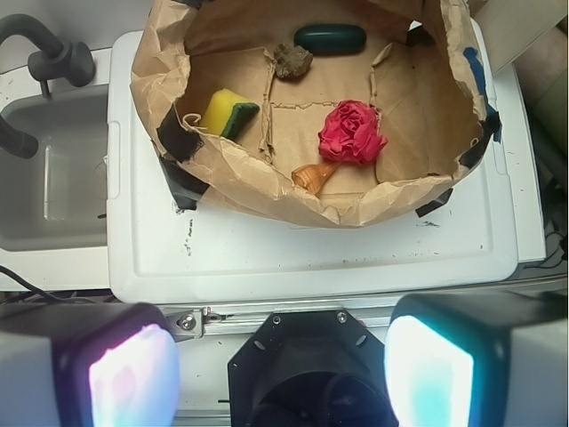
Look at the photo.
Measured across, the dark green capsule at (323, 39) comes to 2.8 cm.
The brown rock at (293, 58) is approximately 3.4 cm in width.
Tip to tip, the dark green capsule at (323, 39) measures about 7.2 cm.
